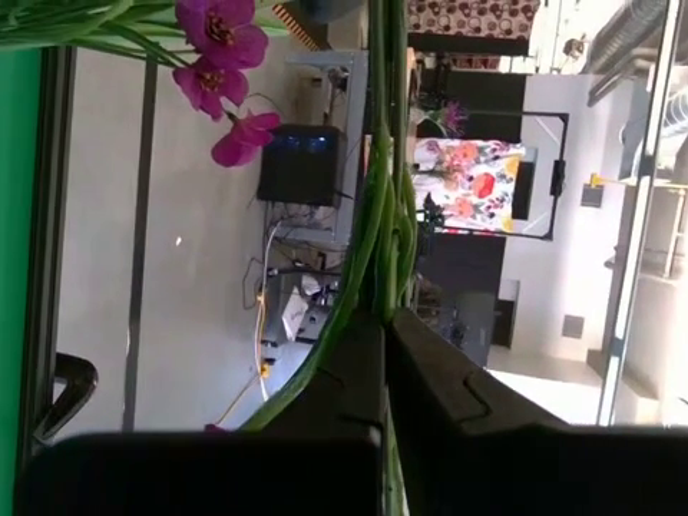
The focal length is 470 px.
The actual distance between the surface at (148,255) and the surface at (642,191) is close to three hundred thirty-six centimetres.
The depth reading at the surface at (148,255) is one hundred ninety-four centimetres.
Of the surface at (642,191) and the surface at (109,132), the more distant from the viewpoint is the surface at (642,191).
